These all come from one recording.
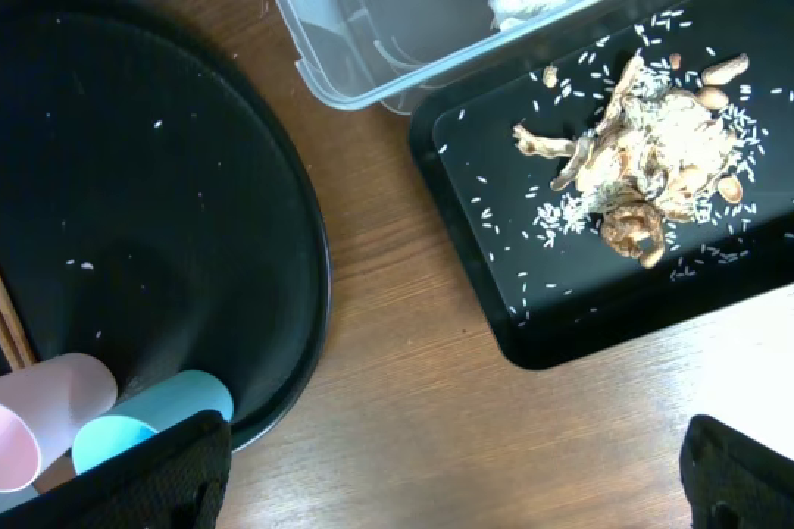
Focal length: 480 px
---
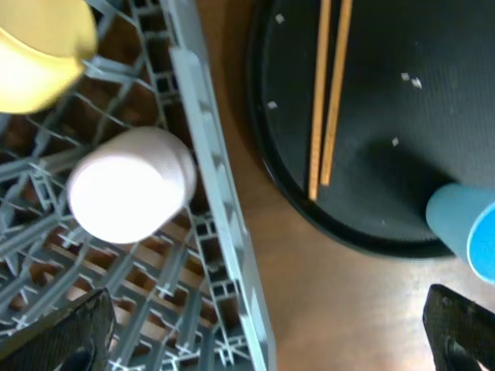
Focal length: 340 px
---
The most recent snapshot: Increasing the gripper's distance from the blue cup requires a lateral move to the left.
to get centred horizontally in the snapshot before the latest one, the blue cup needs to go right.
